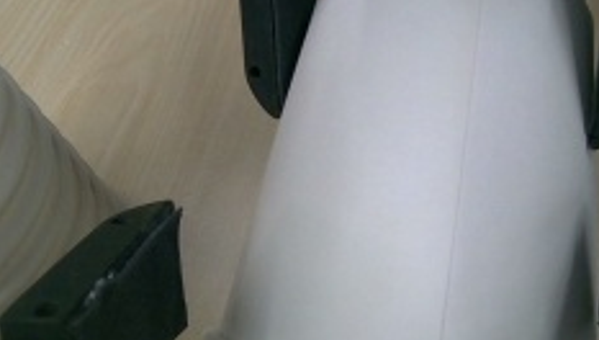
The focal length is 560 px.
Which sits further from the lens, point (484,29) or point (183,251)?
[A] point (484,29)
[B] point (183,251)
[B]
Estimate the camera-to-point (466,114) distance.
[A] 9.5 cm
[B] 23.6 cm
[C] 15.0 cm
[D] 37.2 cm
[A]
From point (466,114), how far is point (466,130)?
0.3 cm
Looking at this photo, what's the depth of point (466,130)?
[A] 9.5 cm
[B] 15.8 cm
[A]
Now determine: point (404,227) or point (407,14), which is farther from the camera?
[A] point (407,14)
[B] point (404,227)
[A]
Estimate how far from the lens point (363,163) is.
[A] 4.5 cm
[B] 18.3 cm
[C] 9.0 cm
[C]
